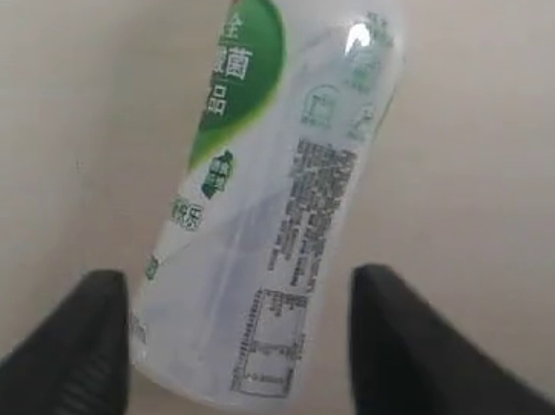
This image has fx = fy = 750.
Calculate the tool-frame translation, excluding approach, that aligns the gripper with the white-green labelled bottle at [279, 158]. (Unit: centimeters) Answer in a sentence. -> In the tool frame, pointing the fingers straight at the white-green labelled bottle at [279, 158] calls for a shift of 1.5 centimeters to the right and 2.3 centimeters down.
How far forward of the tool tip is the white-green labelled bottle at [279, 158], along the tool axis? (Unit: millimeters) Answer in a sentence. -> Along the gripper's pointing direction, the white-green labelled bottle at [279, 158] lies ahead of the fingertips by 118 millimeters.
